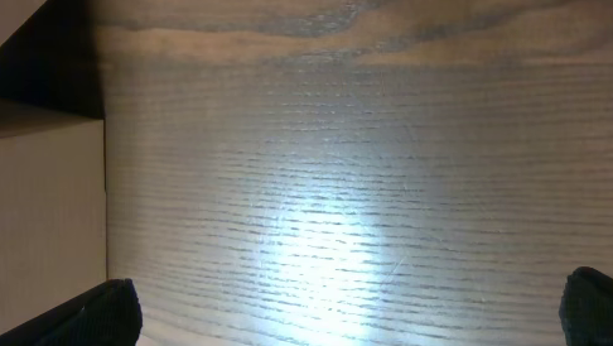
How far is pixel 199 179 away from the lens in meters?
0.239

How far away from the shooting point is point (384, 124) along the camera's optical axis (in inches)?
7.64

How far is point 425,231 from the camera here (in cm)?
20.1

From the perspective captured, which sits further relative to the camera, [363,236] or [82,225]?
[82,225]

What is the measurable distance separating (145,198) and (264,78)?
0.110 m

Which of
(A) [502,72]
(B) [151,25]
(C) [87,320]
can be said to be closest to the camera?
(C) [87,320]

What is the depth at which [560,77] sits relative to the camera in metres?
0.163

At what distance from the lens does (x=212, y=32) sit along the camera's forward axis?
0.212m

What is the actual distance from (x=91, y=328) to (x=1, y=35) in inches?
7.09

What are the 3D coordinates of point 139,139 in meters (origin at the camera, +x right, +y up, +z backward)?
(-0.097, 0.020, -0.246)

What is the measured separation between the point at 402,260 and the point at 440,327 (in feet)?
0.135

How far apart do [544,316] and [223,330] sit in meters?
0.215

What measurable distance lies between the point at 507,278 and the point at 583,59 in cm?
10.5

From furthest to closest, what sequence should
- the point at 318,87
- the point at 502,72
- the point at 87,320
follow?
1. the point at 318,87
2. the point at 502,72
3. the point at 87,320

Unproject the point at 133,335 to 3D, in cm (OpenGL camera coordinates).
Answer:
(-3.4, -3.2, -8.4)

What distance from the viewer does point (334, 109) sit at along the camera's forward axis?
20.1 centimetres

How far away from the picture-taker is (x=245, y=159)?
225 millimetres

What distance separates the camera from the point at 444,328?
21.1 centimetres

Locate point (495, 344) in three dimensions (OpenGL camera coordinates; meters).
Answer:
(0.096, -0.087, -0.204)

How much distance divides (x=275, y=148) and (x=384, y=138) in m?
0.058

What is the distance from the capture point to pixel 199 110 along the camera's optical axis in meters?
0.227

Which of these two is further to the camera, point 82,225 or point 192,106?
point 82,225

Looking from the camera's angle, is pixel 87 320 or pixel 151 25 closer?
pixel 87 320
